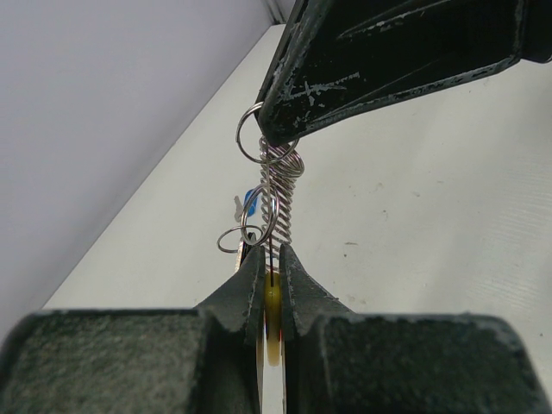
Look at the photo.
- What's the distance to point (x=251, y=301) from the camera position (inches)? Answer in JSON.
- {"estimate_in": 3}
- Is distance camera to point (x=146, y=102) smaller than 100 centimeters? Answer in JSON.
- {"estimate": true}
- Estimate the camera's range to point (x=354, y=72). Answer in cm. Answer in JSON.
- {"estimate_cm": 11}
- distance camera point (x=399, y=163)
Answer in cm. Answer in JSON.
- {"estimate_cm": 44}
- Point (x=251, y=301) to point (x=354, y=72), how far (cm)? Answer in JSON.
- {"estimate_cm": 8}
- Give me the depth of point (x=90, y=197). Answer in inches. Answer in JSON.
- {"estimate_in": 25}
